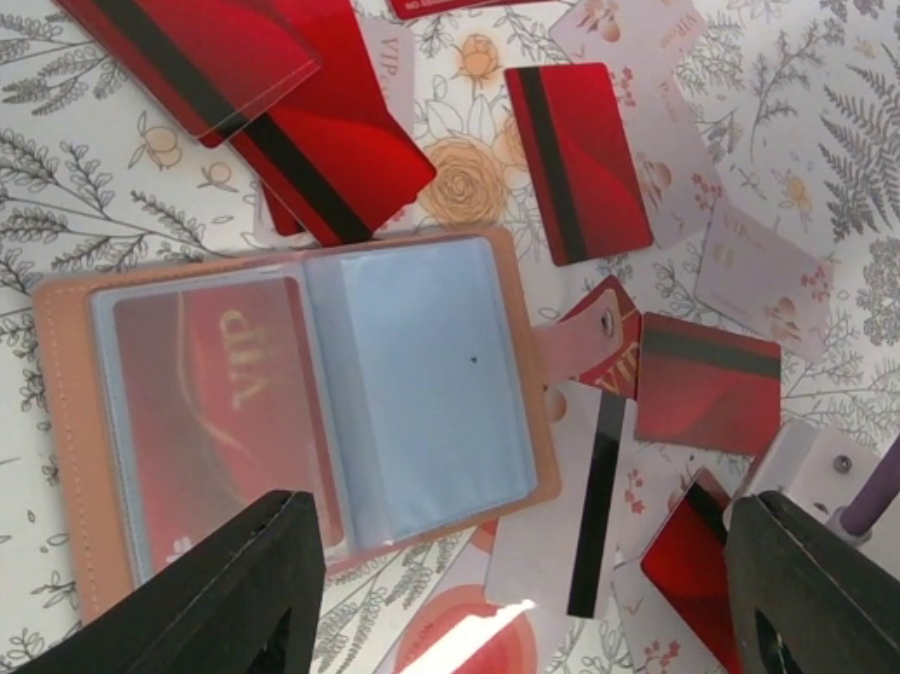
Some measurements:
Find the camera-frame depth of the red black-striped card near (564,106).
32.3cm.
